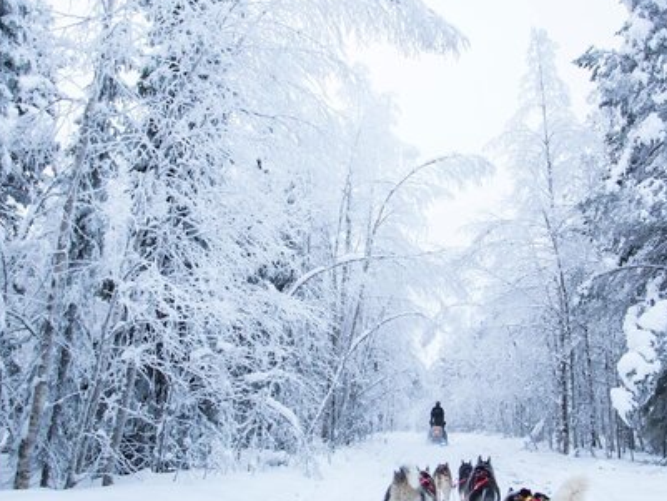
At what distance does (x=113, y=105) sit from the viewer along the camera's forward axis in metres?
8.63

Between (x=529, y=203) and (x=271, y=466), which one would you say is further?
(x=529, y=203)

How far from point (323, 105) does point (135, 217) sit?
11.7ft

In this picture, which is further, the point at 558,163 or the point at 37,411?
the point at 558,163

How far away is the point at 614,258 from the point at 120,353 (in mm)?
13836

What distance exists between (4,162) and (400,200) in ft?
41.4

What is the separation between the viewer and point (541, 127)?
20.6 metres

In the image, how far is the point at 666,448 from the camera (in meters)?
13.6

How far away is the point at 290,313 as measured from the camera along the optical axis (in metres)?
10.4

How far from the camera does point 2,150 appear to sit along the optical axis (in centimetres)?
977

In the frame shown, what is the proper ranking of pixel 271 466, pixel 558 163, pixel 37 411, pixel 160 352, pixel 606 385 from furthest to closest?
1. pixel 606 385
2. pixel 558 163
3. pixel 271 466
4. pixel 160 352
5. pixel 37 411

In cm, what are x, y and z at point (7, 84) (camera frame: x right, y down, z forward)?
(-566, -290, 990)

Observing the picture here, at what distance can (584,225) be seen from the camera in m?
16.1

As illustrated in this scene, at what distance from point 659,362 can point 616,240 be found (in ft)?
12.9

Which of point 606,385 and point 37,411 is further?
point 606,385

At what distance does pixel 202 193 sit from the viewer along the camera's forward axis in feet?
29.1

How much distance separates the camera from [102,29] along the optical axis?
827 centimetres

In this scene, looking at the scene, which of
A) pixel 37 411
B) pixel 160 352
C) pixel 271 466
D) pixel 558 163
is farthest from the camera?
pixel 558 163

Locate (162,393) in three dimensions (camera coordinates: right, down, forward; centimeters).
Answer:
(-354, 303, 1130)

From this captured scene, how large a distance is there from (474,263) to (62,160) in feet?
47.1

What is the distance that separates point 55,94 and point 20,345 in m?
4.60

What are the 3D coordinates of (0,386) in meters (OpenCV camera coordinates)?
(-5.98, 2.51, 10.05)

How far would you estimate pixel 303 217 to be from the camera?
1208 cm
